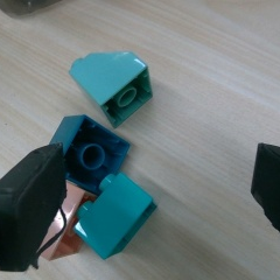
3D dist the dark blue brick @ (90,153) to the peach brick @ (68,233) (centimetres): 4
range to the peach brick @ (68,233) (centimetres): 11
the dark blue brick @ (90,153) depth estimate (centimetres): 13
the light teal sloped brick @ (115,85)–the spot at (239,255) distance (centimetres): 10
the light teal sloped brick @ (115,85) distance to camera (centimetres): 13
